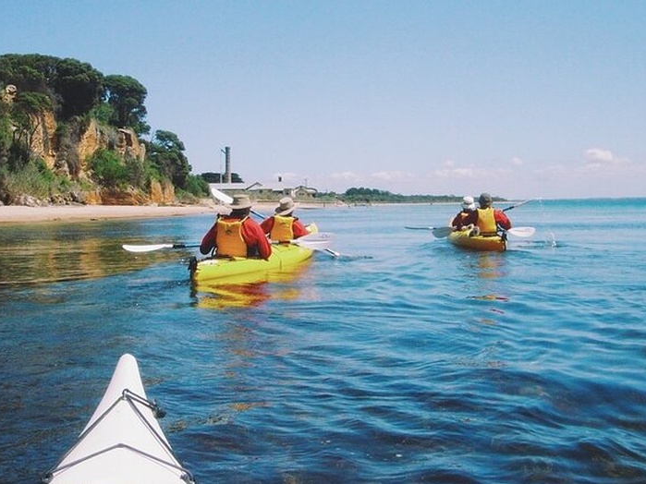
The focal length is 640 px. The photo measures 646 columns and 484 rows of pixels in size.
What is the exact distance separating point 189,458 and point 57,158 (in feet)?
160

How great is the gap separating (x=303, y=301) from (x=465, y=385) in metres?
4.53

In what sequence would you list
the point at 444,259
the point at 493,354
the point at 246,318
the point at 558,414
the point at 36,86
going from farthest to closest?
the point at 36,86 > the point at 444,259 > the point at 246,318 > the point at 493,354 > the point at 558,414

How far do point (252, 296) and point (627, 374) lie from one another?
18.6 feet

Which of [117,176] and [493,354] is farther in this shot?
[117,176]

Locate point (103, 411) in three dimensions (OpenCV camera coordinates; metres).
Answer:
(-1.09, 0.84, 3.20)

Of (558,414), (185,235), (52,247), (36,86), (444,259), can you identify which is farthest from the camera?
(36,86)

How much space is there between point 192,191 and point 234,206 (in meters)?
67.8

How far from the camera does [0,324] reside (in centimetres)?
753

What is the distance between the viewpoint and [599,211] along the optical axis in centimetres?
6760

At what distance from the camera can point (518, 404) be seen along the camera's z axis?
4503 mm

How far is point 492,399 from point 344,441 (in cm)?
135

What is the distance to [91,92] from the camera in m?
50.3

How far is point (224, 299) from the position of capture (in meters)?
9.27

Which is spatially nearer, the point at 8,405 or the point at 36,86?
the point at 8,405

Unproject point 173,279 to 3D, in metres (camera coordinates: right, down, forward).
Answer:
(-2.81, 0.70, 12.05)

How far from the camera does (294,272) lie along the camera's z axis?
41.4 ft

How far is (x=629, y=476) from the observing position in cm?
333

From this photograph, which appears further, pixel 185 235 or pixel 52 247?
pixel 185 235

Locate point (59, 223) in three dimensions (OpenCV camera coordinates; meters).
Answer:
(-13.81, -0.99, 33.79)

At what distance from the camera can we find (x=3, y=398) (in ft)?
15.6

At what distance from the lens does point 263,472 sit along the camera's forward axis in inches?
135

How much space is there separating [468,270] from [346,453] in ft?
31.2
